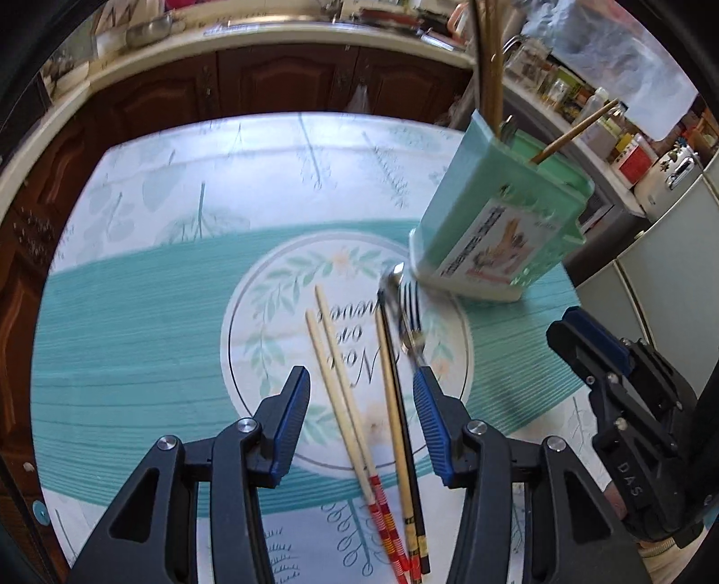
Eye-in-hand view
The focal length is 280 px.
> Is the spot at <437, 162> at a shallower depth than the spot at <167, 127>? Write 1 for yes and 0 for no.
1
> Is the spot at <511, 223> at a shallower depth than the spot at <395, 192>? Write 1 for yes and 0 for no.
1
> Is the spot at <254, 171> at a shallower depth than the spot at <437, 518>? Write 1 for yes and 0 for no.
0
> what depth is the spot at <342, 155> at
Answer in a sentence.
The spot at <342, 155> sits 306 mm from the camera.
